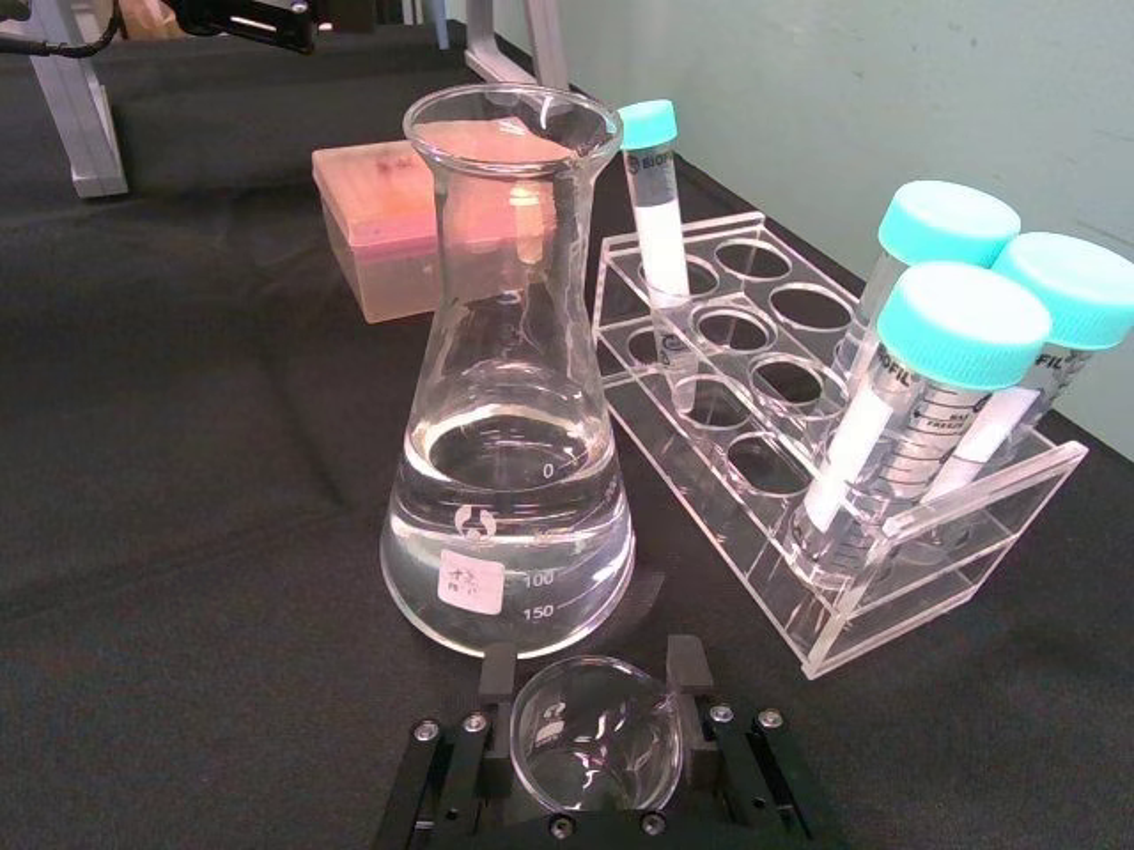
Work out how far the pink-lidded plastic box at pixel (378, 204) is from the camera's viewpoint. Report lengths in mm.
321 millimetres.
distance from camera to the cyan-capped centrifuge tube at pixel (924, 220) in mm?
185 millimetres.
